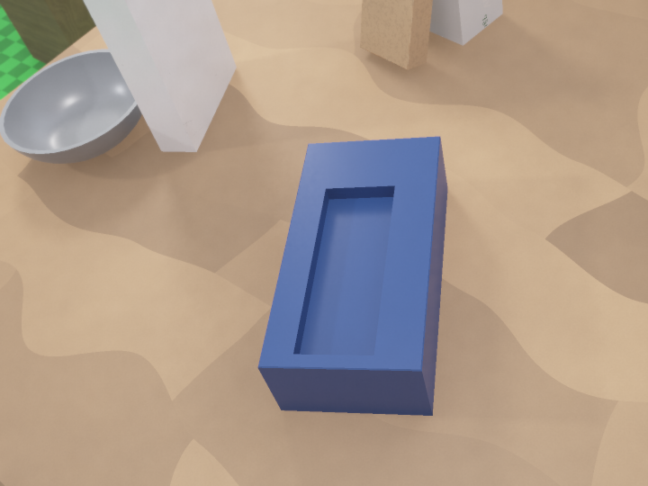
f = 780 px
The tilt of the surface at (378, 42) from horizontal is 72 degrees.
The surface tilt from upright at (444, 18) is 0 degrees.
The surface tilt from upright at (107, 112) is 90 degrees.
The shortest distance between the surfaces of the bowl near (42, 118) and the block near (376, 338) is 12.8 cm.
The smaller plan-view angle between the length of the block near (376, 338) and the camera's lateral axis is 81 degrees.
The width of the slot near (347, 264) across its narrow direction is 3.4 cm.
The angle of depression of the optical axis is 49 degrees.
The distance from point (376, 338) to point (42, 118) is 31.1 cm.
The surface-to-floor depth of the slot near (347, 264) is 0.8 cm.
